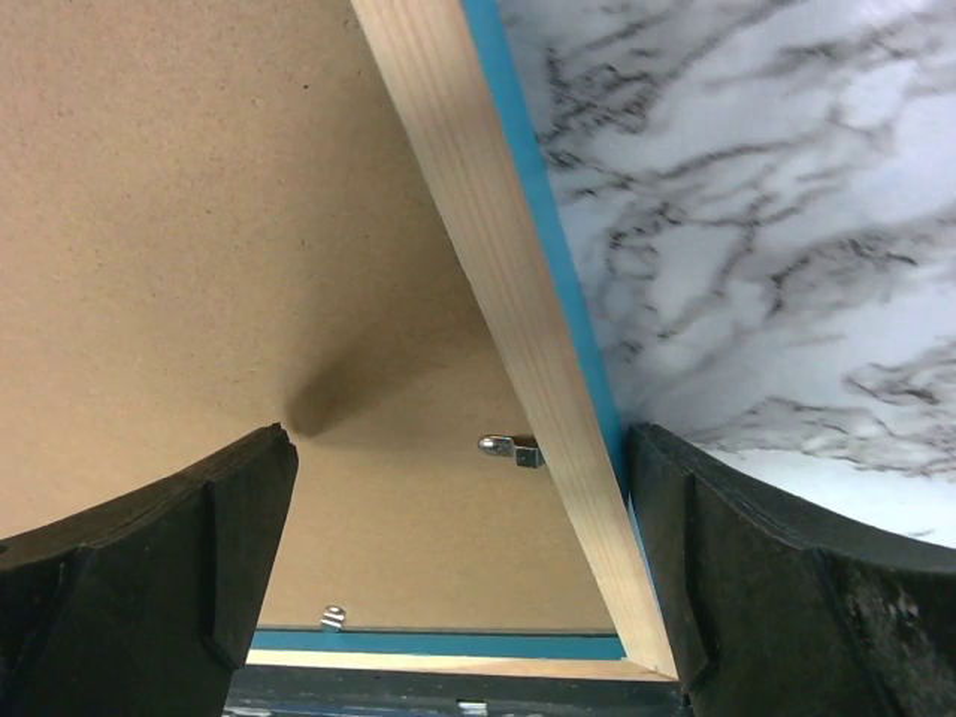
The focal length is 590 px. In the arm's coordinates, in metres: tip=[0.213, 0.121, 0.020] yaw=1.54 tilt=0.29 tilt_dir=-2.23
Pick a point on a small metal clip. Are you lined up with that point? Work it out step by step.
Small metal clip: pixel (523, 448)
Spot straight below the gripper: (464, 421)
Error right in the image ≈ 0.016 m
Error up in the image ≈ -0.008 m
Image right, in the arm's axes = (cos(yaw), sin(yaw)) = (cos(1.54), sin(1.54)) = (0.031, 1.000)
Image up, in the arm's axes = (-sin(yaw), cos(yaw)) = (-1.000, 0.031)
Move = error right × image right + error up × image up = 0.016 × (0.031, 1.000) + (-0.008) × (-1.000, 0.031) = (0.008, 0.016) m
New position = tip + move = (0.213, 0.121) + (0.008, 0.016) = (0.221, 0.137) m
Length of the move = √(0.008² + 0.016²) = 0.018 m
Lined up (within 0.02 m)? 0.018 < 0.02, so yes
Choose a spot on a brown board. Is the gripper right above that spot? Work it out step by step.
Brown board: pixel (227, 257)
Spot straight below the gripper: (464, 421)
Error right in the image ≈ -0.054 m
Error up in the image ≈ 0.043 m
Image right, in the arm's axes = (cos(yaw), sin(yaw)) = (cos(1.54), sin(1.54)) = (0.031, 1.000)
Image up, in the arm's axes = (-sin(yaw), cos(yaw)) = (-1.000, 0.031)
Move = error right × image right + error up × image up = -0.054 × (0.031, 1.000) + 0.043 × (-1.000, 0.031) = (-0.045, -0.053) m
New position = tip + move = (0.213, 0.121) + (-0.045, -0.053) = (0.168, 0.068) m
Length of the move = √((-0.045)² + (-0.053)²) = 0.070 m
Lined up (within 0.02 m)? 0.070 ≥ 0.02, so no
